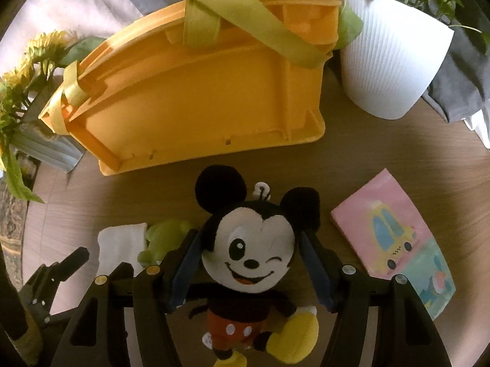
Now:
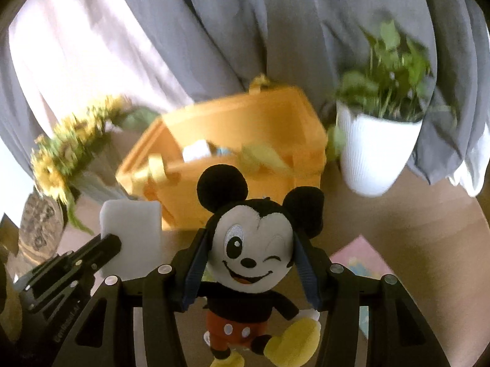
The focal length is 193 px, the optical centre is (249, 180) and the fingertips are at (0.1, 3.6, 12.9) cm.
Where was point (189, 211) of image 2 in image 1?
[131, 141]
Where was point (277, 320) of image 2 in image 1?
[275, 316]
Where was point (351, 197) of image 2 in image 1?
[355, 117]
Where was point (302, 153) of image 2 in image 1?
[300, 9]
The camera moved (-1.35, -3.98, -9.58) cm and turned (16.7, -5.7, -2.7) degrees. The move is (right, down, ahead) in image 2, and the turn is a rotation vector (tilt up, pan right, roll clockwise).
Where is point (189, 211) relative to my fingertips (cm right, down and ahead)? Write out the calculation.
Match in image 1: (131, 141)
Lens distortion: too large to triangulate
Depth by eye: about 29.3 cm
Right of the camera: about -9.6 cm
Down from the camera: about 4.9 cm
From the fingertips = (right, down, depth) - fingertips = (-9.6, 4.9, 29.3) - (0.1, 3.6, 12.9) = (-9.7, 1.3, 16.4) cm
Would closing now pinch that exact spot? no
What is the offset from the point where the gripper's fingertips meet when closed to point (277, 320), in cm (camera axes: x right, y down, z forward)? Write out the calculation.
Match in image 1: (275, 316)
Lens distortion: too large to triangulate
Depth by eye: about 19.2 cm
Right of the camera: about 3.4 cm
Down from the camera: about 17.4 cm
From the fingertips = (right, down, depth) - fingertips = (3.4, 17.4, 19.2) - (0.1, 3.6, 12.9) = (3.3, 13.8, 6.3) cm
Would closing now pinch that exact spot? no
